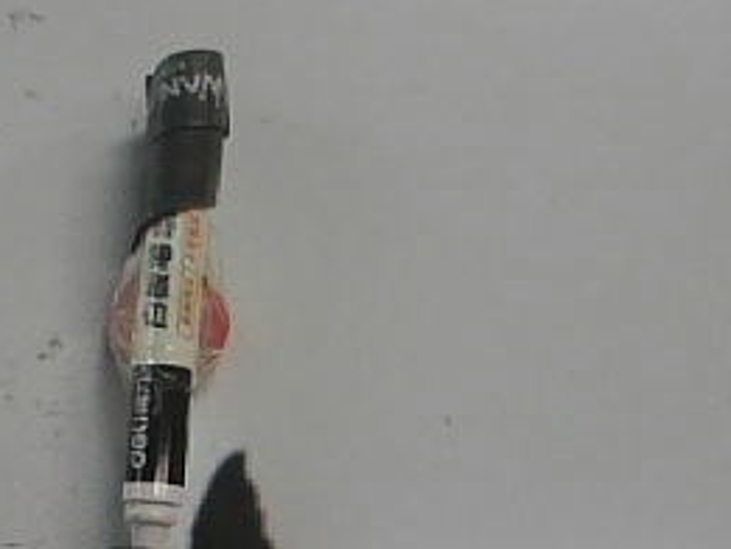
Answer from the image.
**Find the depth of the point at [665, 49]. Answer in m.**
0.384m

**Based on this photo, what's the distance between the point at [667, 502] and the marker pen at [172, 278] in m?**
0.135m

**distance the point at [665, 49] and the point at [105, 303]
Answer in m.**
0.165m

